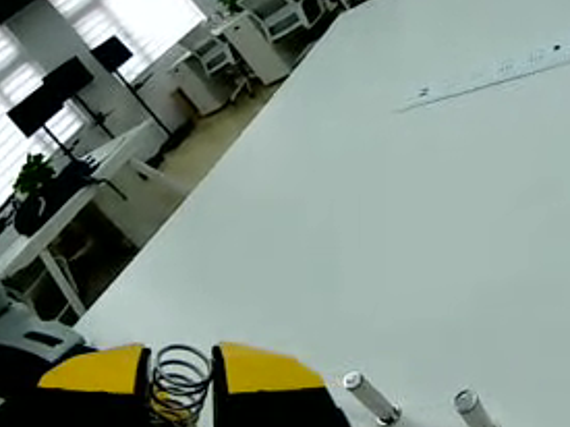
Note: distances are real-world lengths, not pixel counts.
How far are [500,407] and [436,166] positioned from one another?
0.271 m

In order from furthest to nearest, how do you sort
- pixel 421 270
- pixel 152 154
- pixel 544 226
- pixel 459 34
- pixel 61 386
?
pixel 152 154
pixel 459 34
pixel 421 270
pixel 544 226
pixel 61 386

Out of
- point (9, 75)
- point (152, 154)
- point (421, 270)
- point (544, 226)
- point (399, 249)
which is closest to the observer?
point (544, 226)

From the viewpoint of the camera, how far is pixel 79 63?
13.425ft

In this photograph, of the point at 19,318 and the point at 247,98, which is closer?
the point at 19,318

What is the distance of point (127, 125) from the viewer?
15.071 feet

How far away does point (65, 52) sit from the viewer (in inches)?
163.84

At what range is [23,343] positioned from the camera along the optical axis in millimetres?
172

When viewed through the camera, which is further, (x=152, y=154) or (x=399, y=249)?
(x=152, y=154)

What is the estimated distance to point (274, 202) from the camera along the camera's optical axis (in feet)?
2.043

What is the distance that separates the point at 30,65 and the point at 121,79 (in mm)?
1055

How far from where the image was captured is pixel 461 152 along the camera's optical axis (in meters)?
0.426

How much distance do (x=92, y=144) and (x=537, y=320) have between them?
15.658ft

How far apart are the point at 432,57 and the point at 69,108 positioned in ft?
14.863

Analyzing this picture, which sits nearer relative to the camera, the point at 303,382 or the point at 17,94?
the point at 303,382

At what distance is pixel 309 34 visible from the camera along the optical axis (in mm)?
3771

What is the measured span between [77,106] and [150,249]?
13.775ft

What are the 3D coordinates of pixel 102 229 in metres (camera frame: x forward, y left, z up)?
(3.443, 1.510, -0.159)

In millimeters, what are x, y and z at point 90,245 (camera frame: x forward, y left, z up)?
(3608, 1702, -323)

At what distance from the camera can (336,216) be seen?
1.635ft

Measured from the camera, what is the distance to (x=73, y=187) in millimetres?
2072

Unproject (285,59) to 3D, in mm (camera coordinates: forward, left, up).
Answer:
(3805, -31, 1386)

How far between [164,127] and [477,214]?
479.9 cm
